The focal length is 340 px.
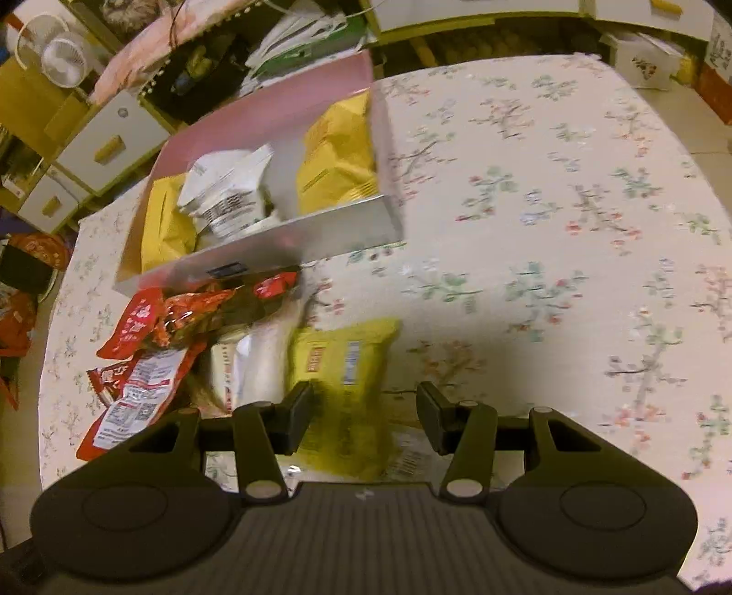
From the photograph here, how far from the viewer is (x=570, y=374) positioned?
15.5cm

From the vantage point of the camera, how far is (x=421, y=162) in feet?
0.774

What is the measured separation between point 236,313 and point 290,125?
22.4 centimetres

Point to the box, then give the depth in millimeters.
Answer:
(274, 242), 208 millimeters

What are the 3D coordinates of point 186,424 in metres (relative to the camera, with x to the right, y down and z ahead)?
(-0.046, 0.029, 0.076)

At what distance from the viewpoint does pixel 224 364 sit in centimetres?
21.2

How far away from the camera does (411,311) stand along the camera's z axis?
0.197 meters

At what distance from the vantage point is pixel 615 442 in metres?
0.132

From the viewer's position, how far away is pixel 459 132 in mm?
236

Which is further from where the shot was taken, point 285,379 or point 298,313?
point 298,313

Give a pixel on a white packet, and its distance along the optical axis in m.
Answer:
(260, 361), 0.180 m

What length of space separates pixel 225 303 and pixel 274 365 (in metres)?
0.054

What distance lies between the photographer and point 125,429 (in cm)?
16.3

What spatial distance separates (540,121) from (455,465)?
271 millimetres

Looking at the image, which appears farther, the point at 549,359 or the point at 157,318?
the point at 157,318

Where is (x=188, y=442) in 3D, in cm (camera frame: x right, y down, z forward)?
(-4.1, 3.1, 6.8)

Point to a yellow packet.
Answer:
[347,361]

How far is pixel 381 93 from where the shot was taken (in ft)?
0.939

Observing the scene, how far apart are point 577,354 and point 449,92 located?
9.75 inches

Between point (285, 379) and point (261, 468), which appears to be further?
point (285, 379)
